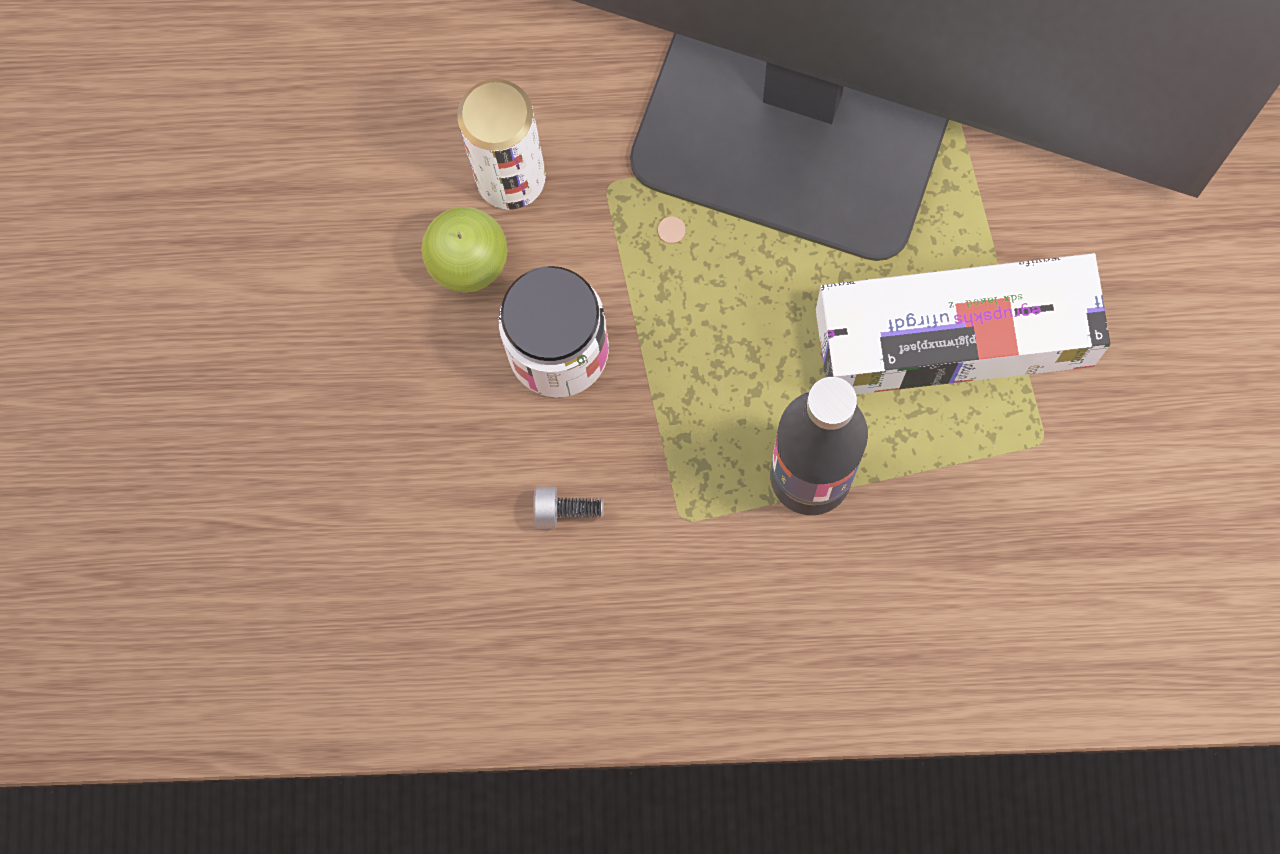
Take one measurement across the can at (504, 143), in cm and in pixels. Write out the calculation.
Actual span ≈ 5.1 cm
Edges: (467, 153), (537, 135)
Apparent span = sqrt((537 - 467)^2 + (153 - 135)^2) = 72 px
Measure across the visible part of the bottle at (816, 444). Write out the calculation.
Actual span ≈ 5.8 cm
Edges: (777, 430), (860, 460)
Apparent span = sqrt((860 - 777)^2 + (460 - 430)^2) = 88 px
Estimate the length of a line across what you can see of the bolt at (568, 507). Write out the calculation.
Actual span ≈ 5.0 cm
Edges: (533, 507), (602, 507)
Apparent span = 602 - 533 = 69 px
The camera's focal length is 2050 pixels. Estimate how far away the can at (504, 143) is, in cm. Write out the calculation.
Depth = focal length * actual span / apparent span = 2050 * 5.1 / 72 = 145.2 cm
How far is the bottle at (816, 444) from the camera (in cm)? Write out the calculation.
Depth = focal length * actual span / apparent span = 2050 * 5.8 / 88 = 135.1 cm
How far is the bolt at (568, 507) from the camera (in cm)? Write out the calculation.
Depth = focal length * actual span / apparent span = 2050 * 5.0 / 69 = 148.6 cm
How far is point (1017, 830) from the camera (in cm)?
215.7
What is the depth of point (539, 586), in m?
1.487
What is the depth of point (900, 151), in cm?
154.4
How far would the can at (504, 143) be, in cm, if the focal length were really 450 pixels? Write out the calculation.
Depth = focal length * actual span / apparent span = 450 * 5.1 / 72 = 31.9 cm
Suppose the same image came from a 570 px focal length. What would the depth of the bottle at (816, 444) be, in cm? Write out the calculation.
Depth = focal length * actual span / apparent span = 570 * 5.8 / 88 = 37.6 cm
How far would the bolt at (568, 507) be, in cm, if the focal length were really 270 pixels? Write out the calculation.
Depth = focal length * actual span / apparent span = 270 * 5.0 / 69 = 19.6 cm
